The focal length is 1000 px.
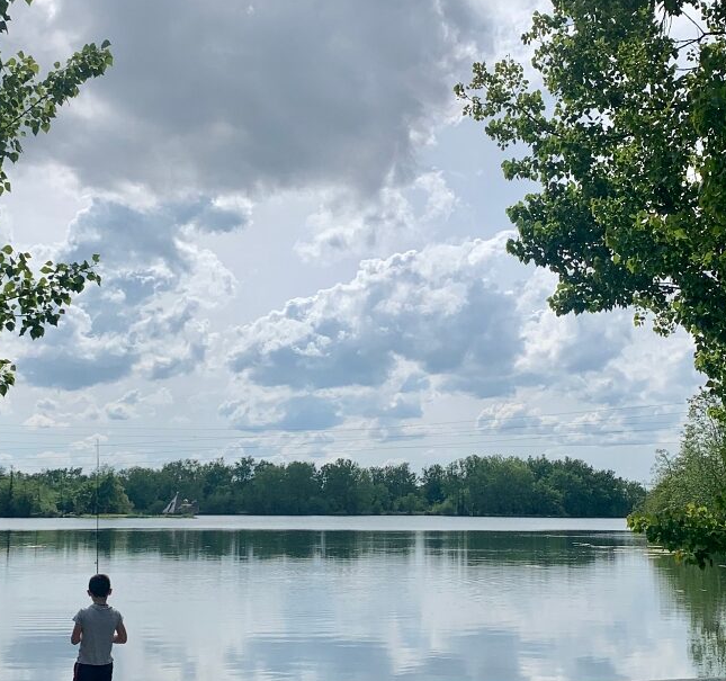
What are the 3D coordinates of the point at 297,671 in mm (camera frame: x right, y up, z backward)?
(-1463, -7412, -22208)

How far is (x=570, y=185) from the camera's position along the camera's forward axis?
2068 cm

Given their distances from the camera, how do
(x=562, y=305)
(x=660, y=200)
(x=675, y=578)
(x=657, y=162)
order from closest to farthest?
(x=657, y=162), (x=660, y=200), (x=562, y=305), (x=675, y=578)

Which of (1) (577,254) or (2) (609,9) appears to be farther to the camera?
(1) (577,254)

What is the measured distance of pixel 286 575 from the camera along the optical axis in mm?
47497

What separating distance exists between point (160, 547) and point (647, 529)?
71038 millimetres

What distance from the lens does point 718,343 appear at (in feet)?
36.7

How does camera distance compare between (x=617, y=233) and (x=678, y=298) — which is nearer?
(x=678, y=298)

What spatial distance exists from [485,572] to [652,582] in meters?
8.77

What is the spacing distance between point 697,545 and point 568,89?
12.5m

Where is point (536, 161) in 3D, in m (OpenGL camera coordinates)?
(3.77, 3.89, -21.85)

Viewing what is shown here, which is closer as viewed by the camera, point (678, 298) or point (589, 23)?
point (678, 298)

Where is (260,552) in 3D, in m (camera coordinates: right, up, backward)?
(-7.16, -14.79, -69.37)

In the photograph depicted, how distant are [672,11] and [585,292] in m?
6.39

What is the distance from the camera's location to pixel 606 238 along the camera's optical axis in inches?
595

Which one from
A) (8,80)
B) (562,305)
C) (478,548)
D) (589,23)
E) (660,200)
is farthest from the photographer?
(478,548)

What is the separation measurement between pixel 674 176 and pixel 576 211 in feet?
28.6

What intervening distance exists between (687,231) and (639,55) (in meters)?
5.76

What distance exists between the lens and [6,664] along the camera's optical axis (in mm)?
22760

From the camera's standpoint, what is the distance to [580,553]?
239 feet

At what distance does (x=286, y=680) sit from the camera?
69.2 feet

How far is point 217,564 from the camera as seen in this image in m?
56.1

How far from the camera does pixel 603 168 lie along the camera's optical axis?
19.2 metres
